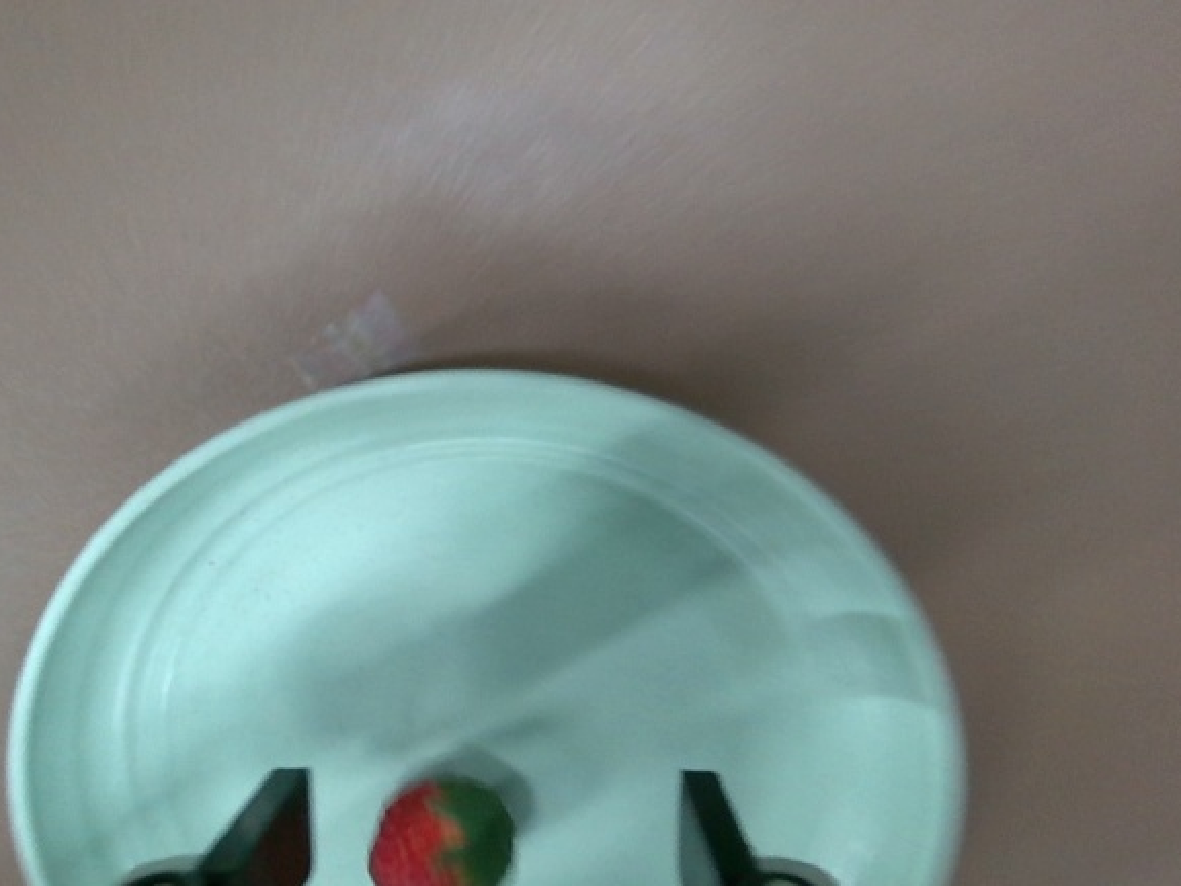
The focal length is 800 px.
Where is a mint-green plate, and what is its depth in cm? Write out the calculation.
Position in the image: (546, 575)
Opposite edges: (23, 677), (946, 677)
Span in pixels = 946 - 23 = 923 px
Actual span: about 18.9 cm
Depth = focal length * actual span / span in pixels = 800 * 18.9 / 923 = 16.4 cm
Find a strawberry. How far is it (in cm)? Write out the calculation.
Position in the image: (441, 852)
Opposite edges: (377, 831), (503, 876)
Span in pixels = sqrt((503 - 377)^2 + (876 - 831)^2) = 134 px
Actual span: about 3.0 cm
Depth = focal length * actual span / span in pixels = 800 * 3.0 / 134 = 17.9 cm
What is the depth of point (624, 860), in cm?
19.8
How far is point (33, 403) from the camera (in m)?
0.170
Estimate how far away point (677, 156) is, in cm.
15.8
